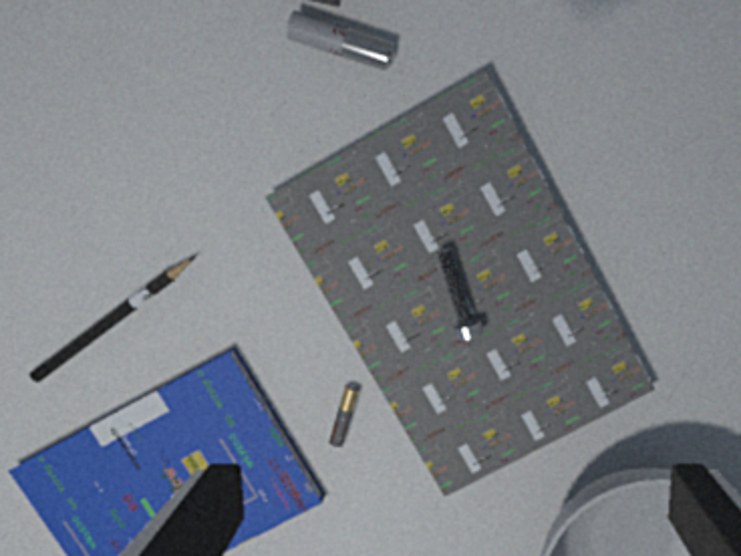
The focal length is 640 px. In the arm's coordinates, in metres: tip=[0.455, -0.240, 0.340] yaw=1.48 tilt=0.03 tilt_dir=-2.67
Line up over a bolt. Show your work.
Bolt: pixel (460, 303)
Spot straight below the gripper: (458, 277)
Offset right in the picture ≈ 0.001 m
Offset up in the picture ≈ -0.016 m
Picture right, in the arm's axes = (cos(yaw), sin(yaw)) = (cos(1.48), sin(1.48)) = (0.091, 0.996)
Picture up, in the arm's axes = (-sin(yaw), cos(yaw)) = (-0.996, 0.091)
Move = offset right × picture right + offset up × picture up = 0.001 × (0.091, 0.996) + (-0.016) × (-0.996, 0.091) = (0.016, 0.000) m
Goal = tip + move = (0.455, -0.240) + (0.016, 0.000) = (0.471, -0.240) m
Length of the move = √(0.016² + 0.000²) = 0.016 m
Lined up already (within 0.02 m)? 0.016 < 0.02, so yes
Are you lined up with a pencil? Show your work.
Pencil: pixel (107, 321)
Spot straight below the gripper: (458, 277)
Offset right in the picture ≈ -0.240 m
Offset up in the picture ≈ -0.033 m
Picture right, in the arm's axes = (cos(yaw), sin(yaw)) = (cos(1.48), sin(1.48)) = (0.091, 0.996)
Picture up, in the arm's axes = (-sin(yaw), cos(yaw)) = (-0.996, 0.091)
Move = offset right × picture right + offset up × picture up = -0.240 × (0.091, 0.996) + (-0.033) × (-0.996, 0.091) = (0.011, -0.242) m
Goal = tip + move = (0.455, -0.240) + (0.011, -0.242) = (0.466, -0.482) m
Length of the move = √(0.011² + (-0.242)²) = 0.242 m
Lined up (within 0.02 m)? 0.242 ≥ 0.02, so no
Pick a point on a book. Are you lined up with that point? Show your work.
Book: pixel (504, 266)
Spot straight below the gripper: (458, 277)
Offset right in the picture ≈ 0.031 m
Offset up in the picture ≈ 0.006 m
Picture right, in the arm's axes = (cos(yaw), sin(yaw)) = (cos(1.48), sin(1.48)) = (0.091, 0.996)
Picture up, in the arm's axes = (-sin(yaw), cos(yaw)) = (-0.996, 0.091)
Move = offset right × picture right + offset up × picture up = 0.031 × (0.091, 0.996) + 0.006 × (-0.996, 0.091) = (-0.003, 0.031) m
Goal = tip + move = (0.455, -0.240) + (-0.003, 0.031) = (0.452, -0.209) m
Length of the move = √((-0.003)² + 0.031²) = 0.031 m
Lined up (within 0.02 m)? 0.031 ≥ 0.02, so no
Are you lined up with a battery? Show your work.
Battery: pixel (343, 415)
Spot straight below the gripper: (458, 277)
Offset right in the picture ≈ -0.080 m
Offset up in the picture ≈ -0.100 m
Picture right, in the arm's axes = (cos(yaw), sin(yaw)) = (cos(1.48), sin(1.48)) = (0.091, 0.996)
Picture up, in the arm's axes = (-sin(yaw), cos(yaw)) = (-0.996, 0.091)
Move = offset right × picture right + offset up × picture up = -0.080 × (0.091, 0.996) + (-0.100) × (-0.996, 0.091) = (0.092, -0.089) m
Goal = tip + move = (0.455, -0.240) + (0.092, -0.089) = (0.547, -0.329) m
Length of the move = √(0.092² + (-0.089)²) = 0.128 m
Lined up (within 0.02 m)? 0.128 ≥ 0.02, so no
